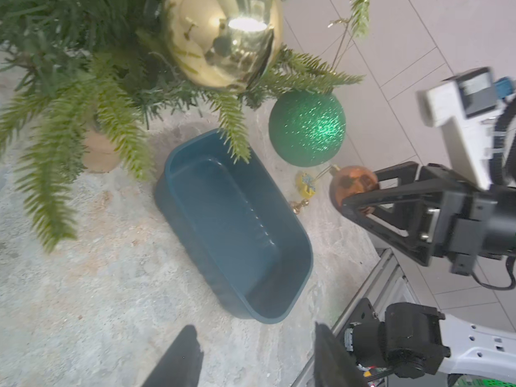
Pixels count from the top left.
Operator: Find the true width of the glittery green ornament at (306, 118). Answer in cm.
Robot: 5.4 cm.
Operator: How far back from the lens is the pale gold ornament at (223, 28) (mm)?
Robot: 120 mm.
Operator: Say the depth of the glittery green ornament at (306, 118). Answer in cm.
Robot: 18.9 cm.
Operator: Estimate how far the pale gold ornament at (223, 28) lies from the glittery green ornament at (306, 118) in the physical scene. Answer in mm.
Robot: 87 mm.
